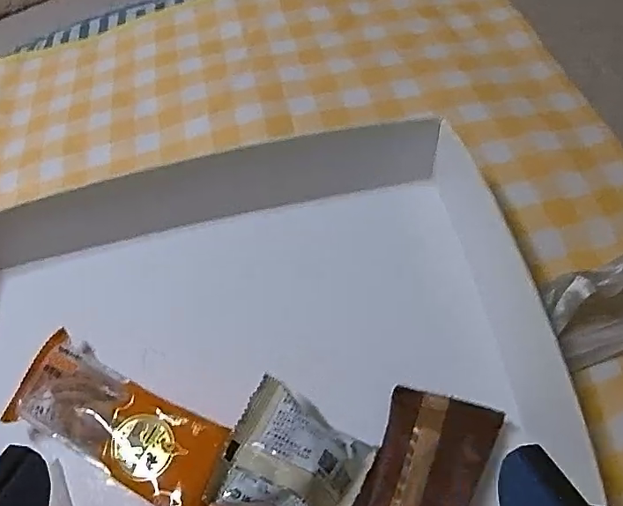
I need to know: is the brown bar seen at (420, 491) over 10 cm from the camera?
[1] No [2] Yes
[2]
If I'm looking through this camera, how far away is the orange packet seen at (143, 434)?
[1] 10 cm [2] 22 cm
[2]
What's the camera's distance to the white tray seen at (486, 244)?
[1] 58 cm [2] 6 cm [3] 13 cm [4] 28 cm
[4]
Which of the small white packet seen at (284, 465) and the crumpled white wrapper seen at (619, 301) is the camera farther from?
[1] the small white packet [2] the crumpled white wrapper
[2]
Identify whichever of the spot at pixel (166, 405) and the spot at pixel (590, 87) lies farther from the camera.
[1] the spot at pixel (166, 405) [2] the spot at pixel (590, 87)
[2]
depth of the spot at pixel (577, 198)
[1] 15 cm [2] 32 cm
[2]
Is the yellow checked cloth seen at (196, 68) set back farther from the camera than the spot at pixel (606, 425)?
[1] Yes [2] No
[1]
Of the spot at pixel (498, 335) and the spot at pixel (134, 81), which one is farther from the camera?
[1] the spot at pixel (134, 81) [2] the spot at pixel (498, 335)
[1]
